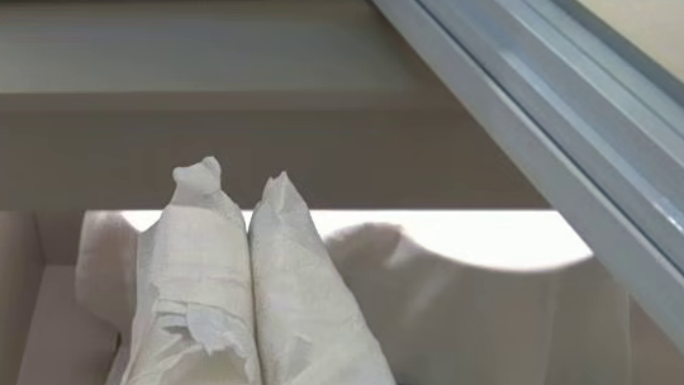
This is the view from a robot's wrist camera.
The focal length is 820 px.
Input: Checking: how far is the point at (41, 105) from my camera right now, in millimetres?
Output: Estimated at 500 mm.
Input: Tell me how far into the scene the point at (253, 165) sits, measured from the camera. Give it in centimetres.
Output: The depth is 55.0 cm.
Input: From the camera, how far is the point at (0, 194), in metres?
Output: The depth is 0.548 m.
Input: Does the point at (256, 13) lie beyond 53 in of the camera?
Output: no
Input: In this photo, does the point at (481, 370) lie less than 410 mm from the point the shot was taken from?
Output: no
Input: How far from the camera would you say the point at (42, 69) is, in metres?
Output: About 0.513 m.
